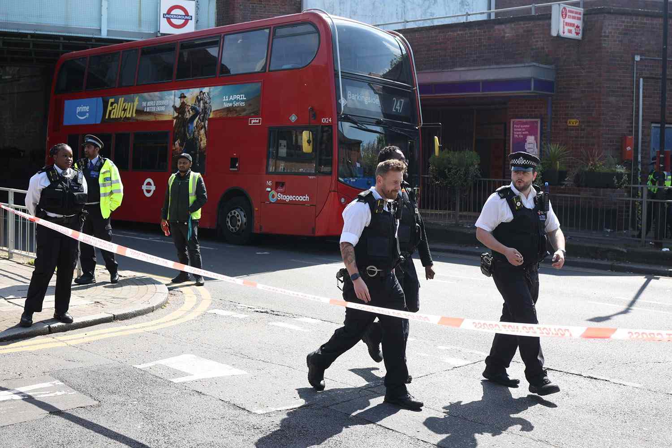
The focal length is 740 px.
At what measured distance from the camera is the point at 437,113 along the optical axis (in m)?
22.3

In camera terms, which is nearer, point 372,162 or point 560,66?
point 372,162

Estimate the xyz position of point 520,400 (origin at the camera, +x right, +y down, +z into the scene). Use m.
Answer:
(1.33, 1.27, 5.31)

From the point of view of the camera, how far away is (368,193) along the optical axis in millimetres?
5246

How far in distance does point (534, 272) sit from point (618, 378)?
1137 mm

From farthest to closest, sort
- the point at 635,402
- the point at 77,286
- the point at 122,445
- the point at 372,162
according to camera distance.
the point at 372,162 > the point at 77,286 > the point at 635,402 > the point at 122,445

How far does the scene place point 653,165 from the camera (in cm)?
1714

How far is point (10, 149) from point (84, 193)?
29676 millimetres

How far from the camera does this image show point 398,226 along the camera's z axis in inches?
213

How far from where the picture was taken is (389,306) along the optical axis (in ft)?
17.1

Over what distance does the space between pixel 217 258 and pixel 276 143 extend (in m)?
2.71

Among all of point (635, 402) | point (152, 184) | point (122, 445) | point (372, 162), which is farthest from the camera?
point (152, 184)

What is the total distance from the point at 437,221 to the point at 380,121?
428cm

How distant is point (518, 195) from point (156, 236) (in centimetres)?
1228

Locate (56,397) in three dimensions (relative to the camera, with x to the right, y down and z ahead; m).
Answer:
(-1.94, 1.21, 5.13)

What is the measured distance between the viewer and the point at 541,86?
1864cm

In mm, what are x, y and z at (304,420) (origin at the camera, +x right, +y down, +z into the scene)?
(-205, 1273, 4785)

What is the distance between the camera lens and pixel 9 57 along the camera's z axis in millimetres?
26391

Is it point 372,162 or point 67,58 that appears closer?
point 372,162

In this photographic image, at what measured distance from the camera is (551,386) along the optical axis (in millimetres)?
5285

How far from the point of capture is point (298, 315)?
27.0ft

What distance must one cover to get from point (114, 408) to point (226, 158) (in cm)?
1076
